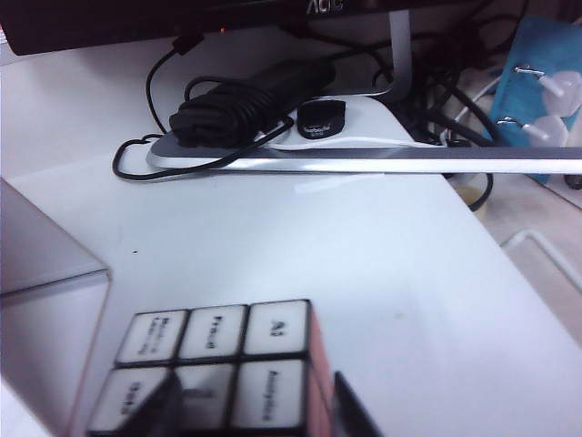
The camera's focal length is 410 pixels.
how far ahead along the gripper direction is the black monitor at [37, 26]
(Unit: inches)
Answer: 11
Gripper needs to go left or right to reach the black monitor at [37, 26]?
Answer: left
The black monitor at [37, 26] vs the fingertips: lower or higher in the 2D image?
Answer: higher
